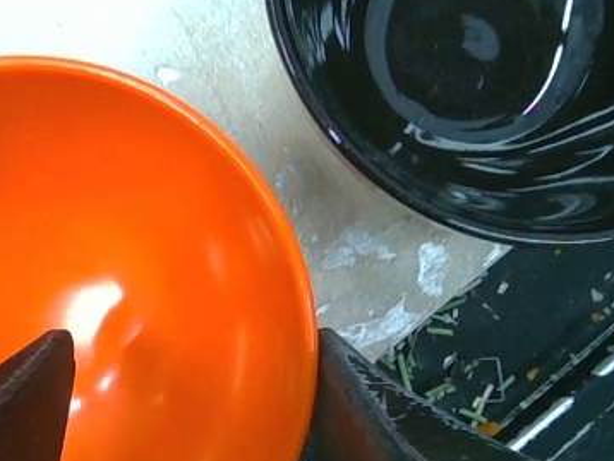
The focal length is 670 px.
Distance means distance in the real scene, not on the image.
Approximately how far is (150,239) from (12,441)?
0.062m

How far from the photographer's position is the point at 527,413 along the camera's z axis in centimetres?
19.3

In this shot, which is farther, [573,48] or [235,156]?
[573,48]

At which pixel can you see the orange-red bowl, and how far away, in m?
(12,261), 0.151 m

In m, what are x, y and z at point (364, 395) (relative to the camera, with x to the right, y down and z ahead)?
(0.008, 0.025, 0.103)

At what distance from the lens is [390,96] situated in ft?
0.558

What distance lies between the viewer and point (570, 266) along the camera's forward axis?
0.199m

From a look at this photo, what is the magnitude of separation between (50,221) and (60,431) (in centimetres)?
4.9

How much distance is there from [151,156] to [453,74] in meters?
0.083

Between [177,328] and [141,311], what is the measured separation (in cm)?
1.1

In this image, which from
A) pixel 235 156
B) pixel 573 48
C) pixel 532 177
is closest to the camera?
pixel 235 156

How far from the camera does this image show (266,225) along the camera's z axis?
128 mm

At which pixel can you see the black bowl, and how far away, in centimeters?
(510, 21), 17.9 centimeters

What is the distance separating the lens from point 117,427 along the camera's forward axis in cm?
15.1

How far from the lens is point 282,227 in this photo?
0.125 meters

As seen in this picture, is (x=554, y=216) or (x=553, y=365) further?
(x=553, y=365)

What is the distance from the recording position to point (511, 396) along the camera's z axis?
0.641 feet

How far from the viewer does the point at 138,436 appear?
14.9cm

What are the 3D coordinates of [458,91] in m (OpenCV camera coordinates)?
(0.038, -0.035, 0.175)
